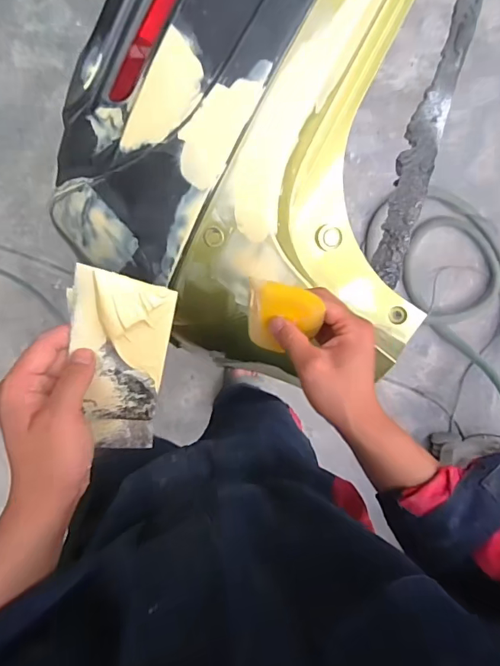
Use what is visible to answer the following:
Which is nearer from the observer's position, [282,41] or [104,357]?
[104,357]

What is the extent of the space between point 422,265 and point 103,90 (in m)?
1.245

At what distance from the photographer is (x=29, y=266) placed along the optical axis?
148.4 cm

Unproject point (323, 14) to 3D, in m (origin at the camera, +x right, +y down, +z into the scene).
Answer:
(0.086, -0.367, 0.497)

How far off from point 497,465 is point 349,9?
1.697 feet

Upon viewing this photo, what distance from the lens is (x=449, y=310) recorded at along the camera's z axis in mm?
1580

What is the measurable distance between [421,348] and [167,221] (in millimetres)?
1270

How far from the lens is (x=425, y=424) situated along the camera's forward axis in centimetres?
161.9

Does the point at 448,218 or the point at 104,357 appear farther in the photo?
the point at 448,218

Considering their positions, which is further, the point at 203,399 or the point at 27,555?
the point at 203,399

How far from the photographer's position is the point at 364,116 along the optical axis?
61.22 inches

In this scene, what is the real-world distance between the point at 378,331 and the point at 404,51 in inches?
54.40

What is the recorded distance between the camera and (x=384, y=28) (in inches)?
22.75

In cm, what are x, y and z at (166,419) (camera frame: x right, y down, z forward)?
(-26.7, 27.9, 151.3)

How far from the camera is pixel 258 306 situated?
42.1 centimetres

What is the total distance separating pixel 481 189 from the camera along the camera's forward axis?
156.5cm

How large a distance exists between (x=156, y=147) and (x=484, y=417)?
1.607 m

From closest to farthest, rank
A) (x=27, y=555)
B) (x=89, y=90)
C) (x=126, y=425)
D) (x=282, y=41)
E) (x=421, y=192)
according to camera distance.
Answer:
1. (x=27, y=555)
2. (x=126, y=425)
3. (x=282, y=41)
4. (x=89, y=90)
5. (x=421, y=192)

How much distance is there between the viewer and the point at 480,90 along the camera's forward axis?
4.750 ft

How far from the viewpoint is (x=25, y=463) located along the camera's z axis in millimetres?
326

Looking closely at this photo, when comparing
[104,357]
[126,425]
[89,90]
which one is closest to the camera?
[104,357]

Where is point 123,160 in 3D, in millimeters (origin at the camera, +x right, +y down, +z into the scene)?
(-159, -220, 574)

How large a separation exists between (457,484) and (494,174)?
152.4cm
